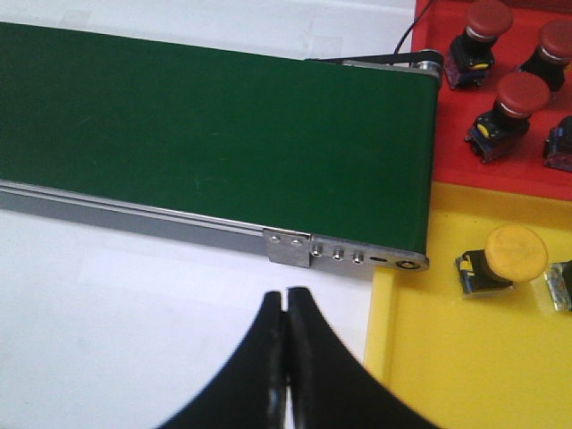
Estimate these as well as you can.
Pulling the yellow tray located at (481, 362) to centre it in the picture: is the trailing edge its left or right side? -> Right
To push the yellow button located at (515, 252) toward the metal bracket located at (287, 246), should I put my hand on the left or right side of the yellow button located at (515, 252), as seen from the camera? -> Right
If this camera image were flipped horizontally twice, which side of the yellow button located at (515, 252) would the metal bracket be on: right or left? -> Left
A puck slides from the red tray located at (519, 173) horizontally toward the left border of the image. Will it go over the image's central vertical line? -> Yes
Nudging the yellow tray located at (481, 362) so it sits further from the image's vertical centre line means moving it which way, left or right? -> Right
